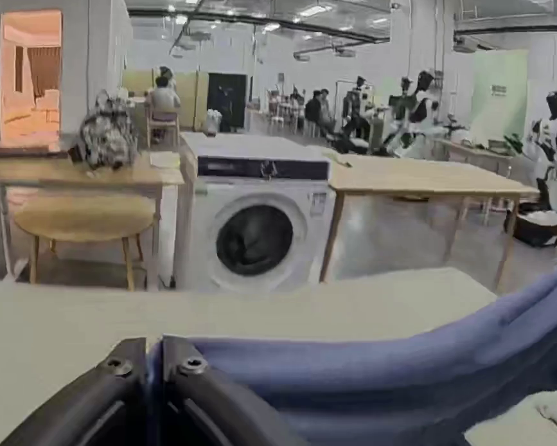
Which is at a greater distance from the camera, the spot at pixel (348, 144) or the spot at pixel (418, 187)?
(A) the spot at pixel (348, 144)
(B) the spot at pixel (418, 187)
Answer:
A
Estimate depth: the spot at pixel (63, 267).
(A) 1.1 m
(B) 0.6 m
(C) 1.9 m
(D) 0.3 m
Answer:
C
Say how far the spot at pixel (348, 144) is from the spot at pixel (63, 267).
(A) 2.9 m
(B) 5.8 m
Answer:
B
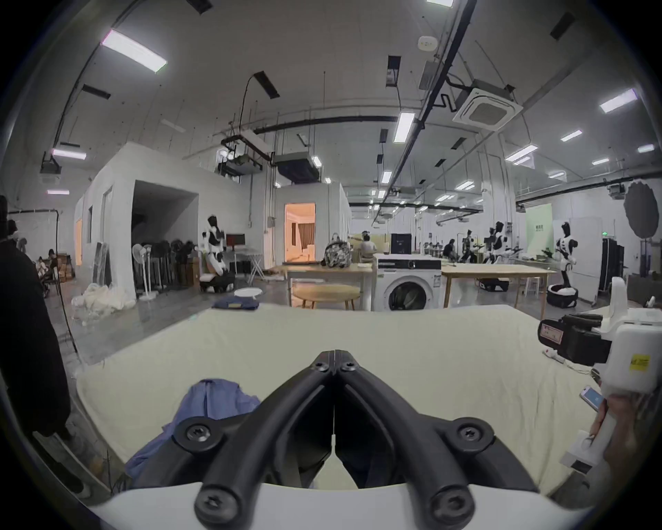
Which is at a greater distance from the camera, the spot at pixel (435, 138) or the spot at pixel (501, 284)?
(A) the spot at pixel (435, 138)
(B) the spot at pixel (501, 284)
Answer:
A
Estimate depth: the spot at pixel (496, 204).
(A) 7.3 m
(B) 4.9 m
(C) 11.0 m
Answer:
B
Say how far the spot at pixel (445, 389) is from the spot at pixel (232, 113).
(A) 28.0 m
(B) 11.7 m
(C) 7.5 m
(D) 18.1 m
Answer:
C
